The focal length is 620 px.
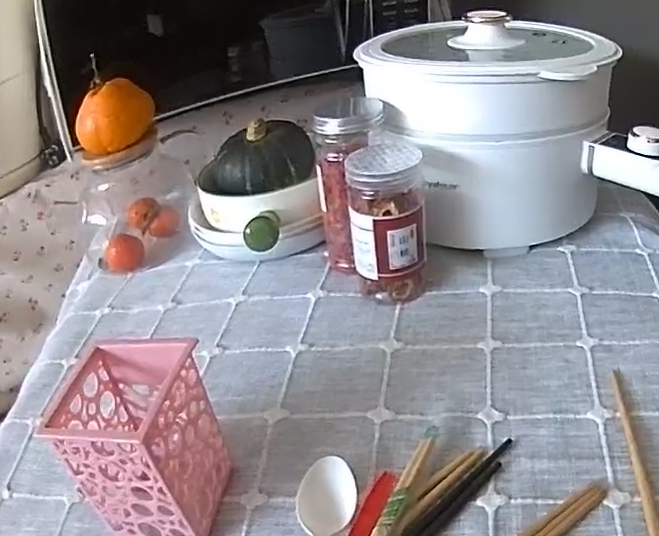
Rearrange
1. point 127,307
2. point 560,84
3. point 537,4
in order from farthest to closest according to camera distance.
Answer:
1. point 537,4
2. point 127,307
3. point 560,84

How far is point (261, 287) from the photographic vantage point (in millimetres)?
552

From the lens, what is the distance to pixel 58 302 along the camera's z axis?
0.772 meters

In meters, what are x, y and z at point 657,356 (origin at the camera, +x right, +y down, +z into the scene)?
(0.229, 0.057, 0.386)

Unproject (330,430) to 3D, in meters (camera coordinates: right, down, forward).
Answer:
(-0.001, 0.104, 0.391)

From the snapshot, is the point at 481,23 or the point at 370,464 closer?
the point at 370,464

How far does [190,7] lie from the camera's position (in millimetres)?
646

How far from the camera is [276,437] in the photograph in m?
0.394

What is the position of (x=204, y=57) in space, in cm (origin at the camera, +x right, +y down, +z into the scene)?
(-15.6, -24.6, 68.2)

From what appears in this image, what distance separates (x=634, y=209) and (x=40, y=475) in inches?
23.12

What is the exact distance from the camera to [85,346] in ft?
1.740

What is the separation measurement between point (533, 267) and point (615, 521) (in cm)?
26.2

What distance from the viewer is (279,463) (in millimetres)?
374

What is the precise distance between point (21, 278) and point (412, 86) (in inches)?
21.60

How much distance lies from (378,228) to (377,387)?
120 mm

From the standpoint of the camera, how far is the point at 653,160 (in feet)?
1.434

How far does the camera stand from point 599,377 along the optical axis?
0.383 meters

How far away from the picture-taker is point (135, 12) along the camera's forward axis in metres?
0.625

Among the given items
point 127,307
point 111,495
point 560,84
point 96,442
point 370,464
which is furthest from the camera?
point 127,307

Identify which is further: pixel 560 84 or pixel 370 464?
pixel 560 84

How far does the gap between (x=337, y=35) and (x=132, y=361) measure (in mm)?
502

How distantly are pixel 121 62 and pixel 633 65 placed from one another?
573mm

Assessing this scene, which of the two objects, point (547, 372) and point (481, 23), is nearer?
point (547, 372)
